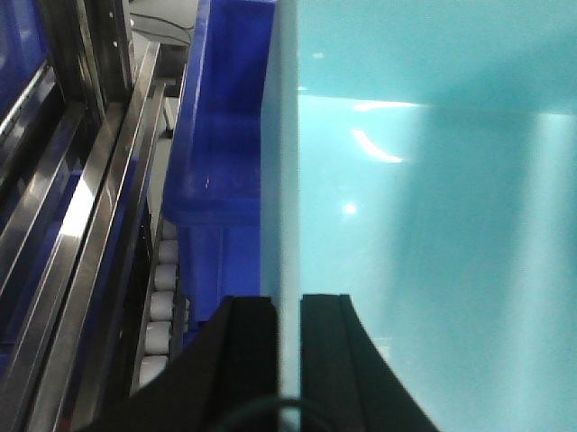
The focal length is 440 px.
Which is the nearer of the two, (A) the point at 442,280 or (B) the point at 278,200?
(B) the point at 278,200

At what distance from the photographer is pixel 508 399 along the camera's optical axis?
0.685 ft

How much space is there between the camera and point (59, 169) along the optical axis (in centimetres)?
60.0

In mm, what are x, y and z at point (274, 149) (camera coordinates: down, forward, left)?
(-15, 150, 0)

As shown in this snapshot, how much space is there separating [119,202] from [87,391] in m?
0.230

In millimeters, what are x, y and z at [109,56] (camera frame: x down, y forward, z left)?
(-216, 702, 256)

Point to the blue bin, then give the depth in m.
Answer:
(225,157), 0.677 m

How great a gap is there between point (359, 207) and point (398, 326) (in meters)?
0.061

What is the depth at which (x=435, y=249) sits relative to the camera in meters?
0.221

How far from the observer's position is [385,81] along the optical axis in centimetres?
24.0

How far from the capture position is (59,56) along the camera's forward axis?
0.671 m

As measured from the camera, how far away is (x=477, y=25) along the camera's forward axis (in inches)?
8.95

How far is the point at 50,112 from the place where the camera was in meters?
0.698

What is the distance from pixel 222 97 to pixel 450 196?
592mm

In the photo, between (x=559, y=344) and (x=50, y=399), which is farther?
(x=50, y=399)

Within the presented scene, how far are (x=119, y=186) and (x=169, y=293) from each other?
0.547 feet

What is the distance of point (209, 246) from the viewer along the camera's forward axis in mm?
365

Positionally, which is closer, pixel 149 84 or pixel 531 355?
pixel 531 355
